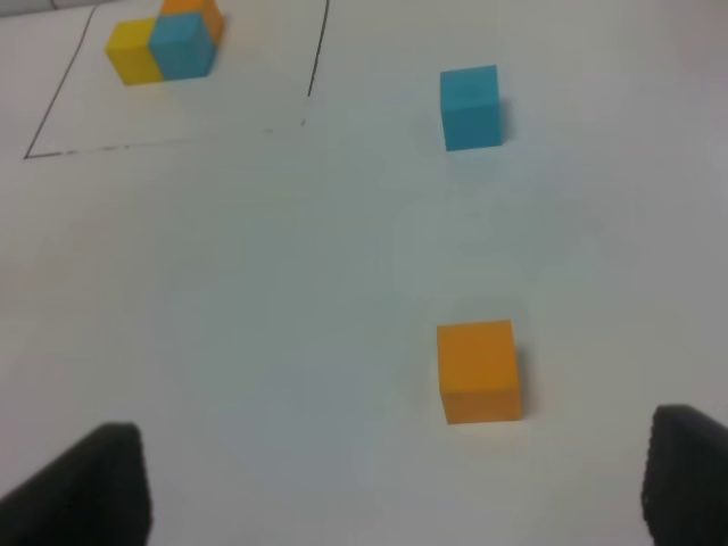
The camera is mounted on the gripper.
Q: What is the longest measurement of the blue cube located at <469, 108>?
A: I'd say 2.2 in.
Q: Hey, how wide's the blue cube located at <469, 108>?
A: 1.6 in, roughly.
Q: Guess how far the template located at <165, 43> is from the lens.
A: I'd say 23.6 in.
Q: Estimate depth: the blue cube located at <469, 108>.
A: Approximately 18.5 in.
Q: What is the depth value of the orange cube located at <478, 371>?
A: Looks like 13.9 in.
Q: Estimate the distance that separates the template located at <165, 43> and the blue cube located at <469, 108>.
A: The distance is about 11.4 in.
